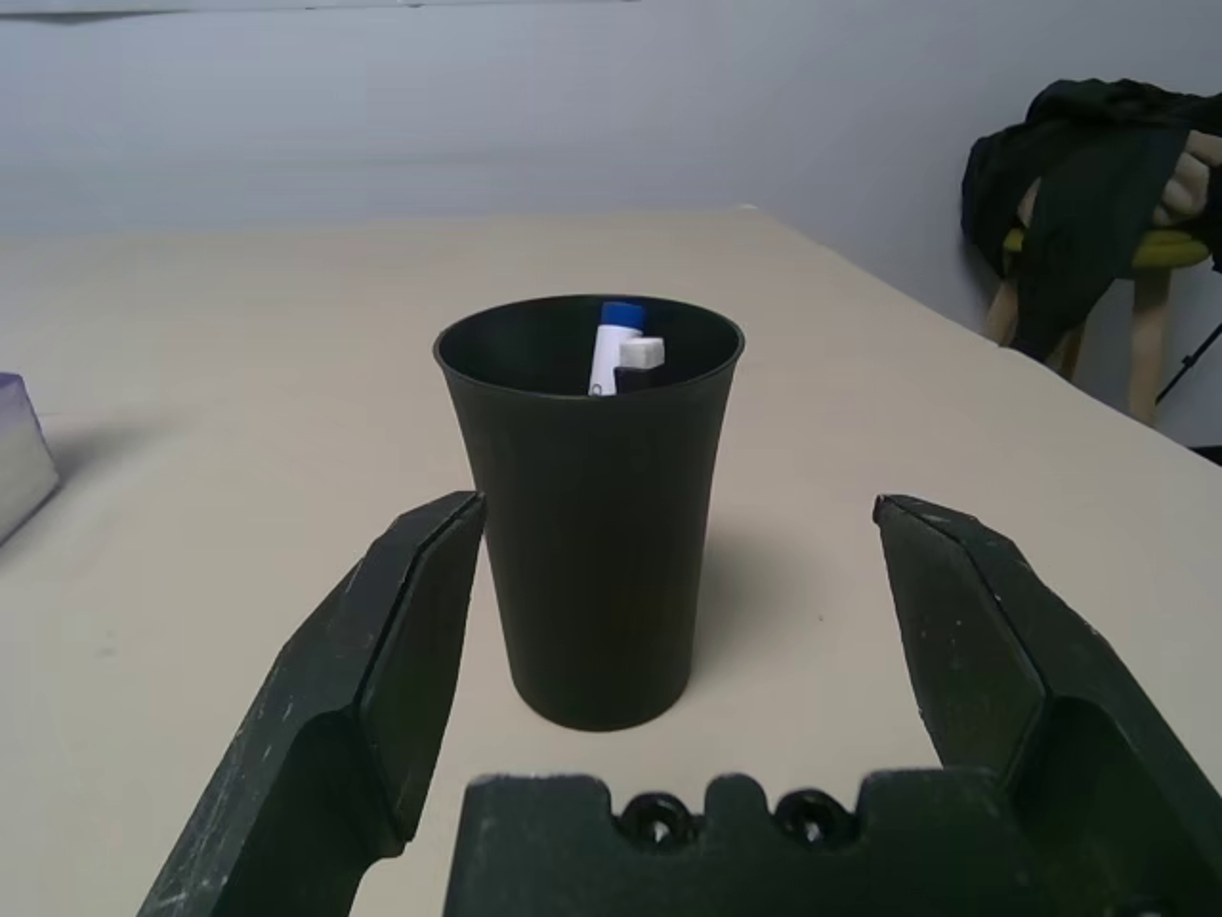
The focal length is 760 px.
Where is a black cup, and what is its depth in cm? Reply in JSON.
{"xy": [589, 537], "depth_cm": 19.6}
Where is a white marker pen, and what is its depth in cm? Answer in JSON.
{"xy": [610, 356], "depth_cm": 23.4}
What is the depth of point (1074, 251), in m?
1.215
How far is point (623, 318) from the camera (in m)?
0.237
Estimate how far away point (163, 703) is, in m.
0.242
